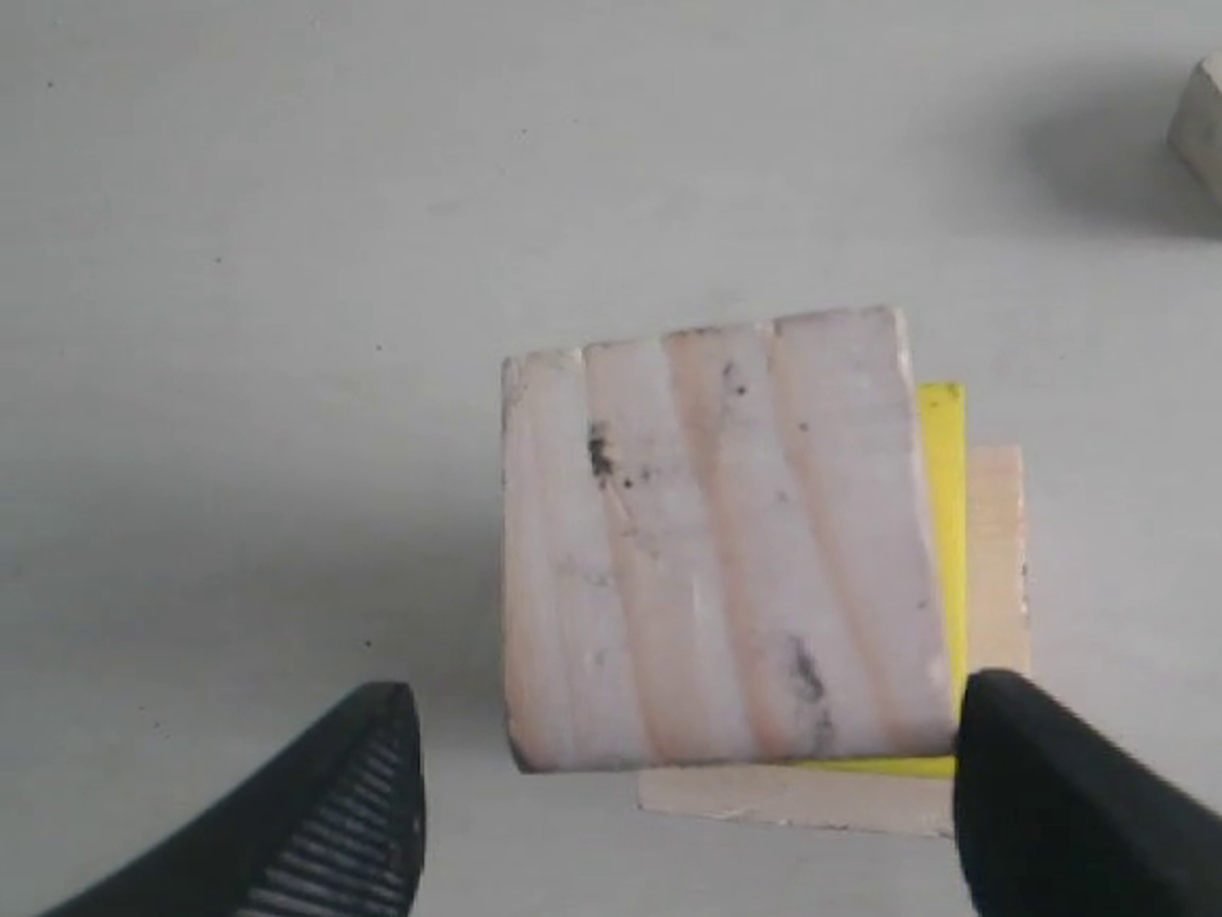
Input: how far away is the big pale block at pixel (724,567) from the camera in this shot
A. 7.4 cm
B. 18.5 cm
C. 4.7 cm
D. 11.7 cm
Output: D
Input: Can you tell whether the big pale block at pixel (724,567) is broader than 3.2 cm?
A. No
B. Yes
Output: B
